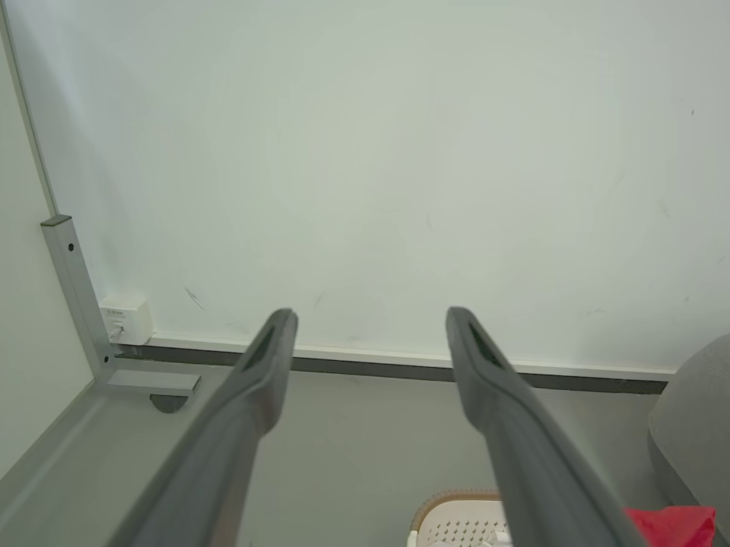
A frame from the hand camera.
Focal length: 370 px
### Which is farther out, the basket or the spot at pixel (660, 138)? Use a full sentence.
Ranking the basket and the spot at pixel (660, 138) by depth, the farther comes out as the spot at pixel (660, 138).

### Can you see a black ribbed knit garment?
No

